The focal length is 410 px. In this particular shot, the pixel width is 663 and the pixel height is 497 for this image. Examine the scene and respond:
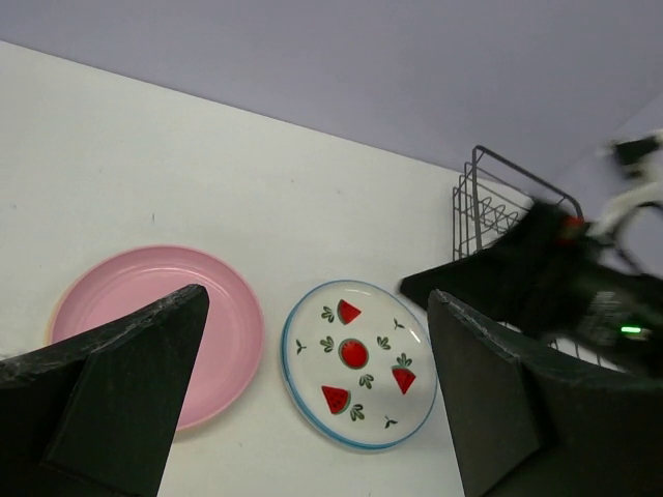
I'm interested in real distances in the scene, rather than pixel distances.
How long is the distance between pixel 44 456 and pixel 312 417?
0.389m

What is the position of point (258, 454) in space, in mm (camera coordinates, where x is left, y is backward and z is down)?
(73, -406, 202)

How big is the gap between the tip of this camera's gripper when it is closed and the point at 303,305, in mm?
355

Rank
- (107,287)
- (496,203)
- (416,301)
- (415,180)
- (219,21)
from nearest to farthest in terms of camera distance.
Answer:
(416,301)
(107,287)
(219,21)
(415,180)
(496,203)

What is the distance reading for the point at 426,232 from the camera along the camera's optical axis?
0.714 metres

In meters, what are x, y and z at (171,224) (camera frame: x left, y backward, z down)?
(0.202, -0.512, -0.036)

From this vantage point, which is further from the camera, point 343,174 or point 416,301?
point 343,174

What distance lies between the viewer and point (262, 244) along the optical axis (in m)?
0.553

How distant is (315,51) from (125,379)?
0.636 metres

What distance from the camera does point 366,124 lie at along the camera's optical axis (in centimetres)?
75.5

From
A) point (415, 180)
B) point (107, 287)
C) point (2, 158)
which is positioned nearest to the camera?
point (107, 287)

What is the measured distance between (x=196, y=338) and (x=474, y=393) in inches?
3.64

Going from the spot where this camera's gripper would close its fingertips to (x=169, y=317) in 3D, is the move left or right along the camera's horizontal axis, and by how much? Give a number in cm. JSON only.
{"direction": "left", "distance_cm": 4.1}

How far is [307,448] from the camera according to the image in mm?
427

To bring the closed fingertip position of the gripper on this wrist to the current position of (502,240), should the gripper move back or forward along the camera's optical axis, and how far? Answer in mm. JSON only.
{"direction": "forward", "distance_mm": 103}

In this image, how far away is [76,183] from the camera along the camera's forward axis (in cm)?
48.8

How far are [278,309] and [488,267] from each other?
1.000 feet

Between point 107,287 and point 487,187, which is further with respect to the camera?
point 487,187

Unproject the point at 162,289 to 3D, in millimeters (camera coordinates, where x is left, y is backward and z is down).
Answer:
(187, -448, 41)

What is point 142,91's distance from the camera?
62.2cm

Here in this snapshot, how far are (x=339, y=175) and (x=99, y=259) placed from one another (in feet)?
1.302

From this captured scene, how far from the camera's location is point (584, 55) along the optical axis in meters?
0.684

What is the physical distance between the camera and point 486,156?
2.815 ft

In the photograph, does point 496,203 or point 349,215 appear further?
point 496,203

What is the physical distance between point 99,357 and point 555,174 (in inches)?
40.79

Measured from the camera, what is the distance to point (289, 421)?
436 mm

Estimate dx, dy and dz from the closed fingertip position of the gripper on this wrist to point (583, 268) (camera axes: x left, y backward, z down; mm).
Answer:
(-156, -91, -7)
